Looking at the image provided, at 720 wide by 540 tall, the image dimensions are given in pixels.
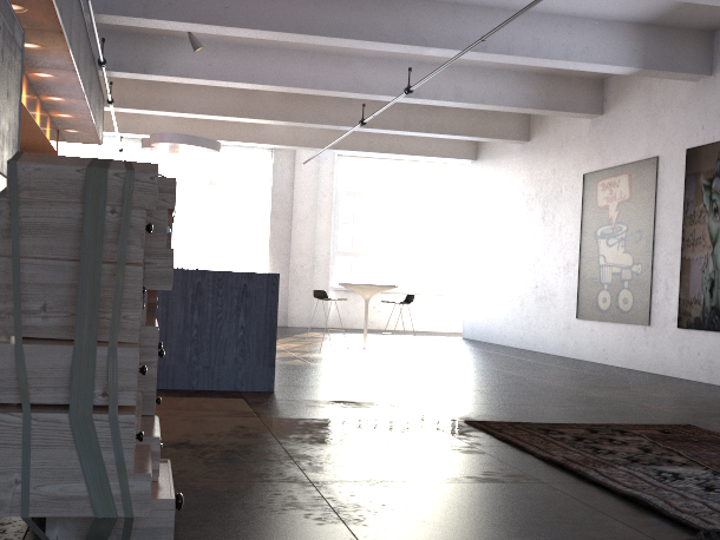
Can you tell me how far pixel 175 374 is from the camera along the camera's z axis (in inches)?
327

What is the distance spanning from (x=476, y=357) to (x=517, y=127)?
4917mm

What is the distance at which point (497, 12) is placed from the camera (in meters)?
11.3

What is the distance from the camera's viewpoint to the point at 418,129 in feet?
56.2

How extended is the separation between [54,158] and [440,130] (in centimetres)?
1401

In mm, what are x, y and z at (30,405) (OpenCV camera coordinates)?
(-1001, 411, 3186)

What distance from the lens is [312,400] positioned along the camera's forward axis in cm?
796

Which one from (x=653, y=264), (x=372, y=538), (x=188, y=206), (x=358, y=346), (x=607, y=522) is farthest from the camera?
(x=188, y=206)

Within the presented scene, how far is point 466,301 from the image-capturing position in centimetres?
2045

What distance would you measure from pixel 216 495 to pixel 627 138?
10.8 meters

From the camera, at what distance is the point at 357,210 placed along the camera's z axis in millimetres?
22916

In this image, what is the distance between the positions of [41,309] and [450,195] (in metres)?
20.3

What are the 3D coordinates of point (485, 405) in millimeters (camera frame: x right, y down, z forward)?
(990, 1064, 8177)

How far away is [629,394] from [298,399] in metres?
3.44

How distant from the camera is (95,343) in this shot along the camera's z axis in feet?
10.2

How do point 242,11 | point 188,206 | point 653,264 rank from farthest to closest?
point 188,206
point 653,264
point 242,11

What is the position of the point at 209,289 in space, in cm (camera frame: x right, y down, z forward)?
(-120, 16, 837)

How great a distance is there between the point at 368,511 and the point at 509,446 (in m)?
2.09

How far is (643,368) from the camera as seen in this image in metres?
13.0

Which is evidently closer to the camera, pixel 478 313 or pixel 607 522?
pixel 607 522

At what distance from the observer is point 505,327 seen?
1814 centimetres

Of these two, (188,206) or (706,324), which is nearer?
(706,324)

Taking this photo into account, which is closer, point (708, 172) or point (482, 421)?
point (482, 421)
